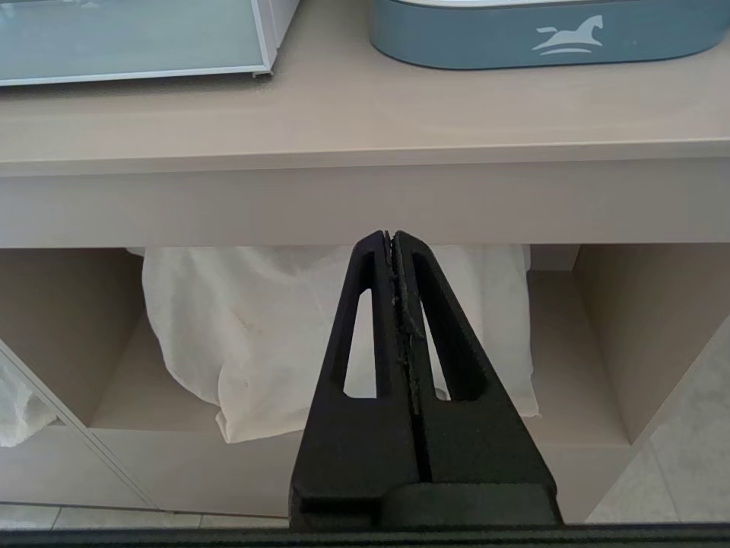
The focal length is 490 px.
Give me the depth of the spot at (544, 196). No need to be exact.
Roughly 393 mm.

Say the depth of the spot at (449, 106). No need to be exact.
Roughly 403 mm.

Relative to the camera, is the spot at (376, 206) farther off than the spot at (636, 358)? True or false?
False.

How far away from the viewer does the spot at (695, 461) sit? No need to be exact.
Roughly 1079 mm.

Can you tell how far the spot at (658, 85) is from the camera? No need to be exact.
Roughly 409 mm.

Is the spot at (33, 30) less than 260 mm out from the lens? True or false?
False.

